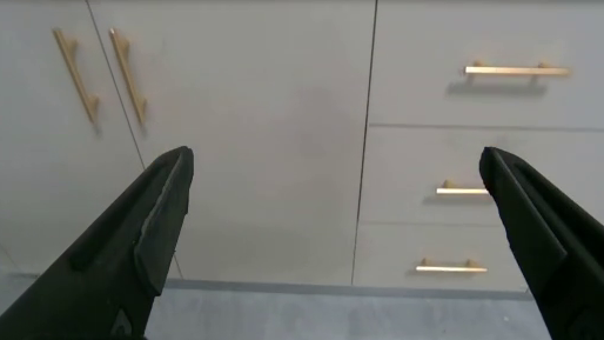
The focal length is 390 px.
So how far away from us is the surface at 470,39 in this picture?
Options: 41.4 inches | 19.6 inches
19.6 inches
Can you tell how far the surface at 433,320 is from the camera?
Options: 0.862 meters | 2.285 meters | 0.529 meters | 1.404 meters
0.862 meters
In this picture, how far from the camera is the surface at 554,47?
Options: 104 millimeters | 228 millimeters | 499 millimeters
499 millimeters
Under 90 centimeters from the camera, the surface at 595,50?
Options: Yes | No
Yes
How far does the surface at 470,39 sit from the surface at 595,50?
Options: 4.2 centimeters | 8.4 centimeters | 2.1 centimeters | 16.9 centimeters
16.9 centimeters
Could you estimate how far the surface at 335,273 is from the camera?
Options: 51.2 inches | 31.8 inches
31.8 inches
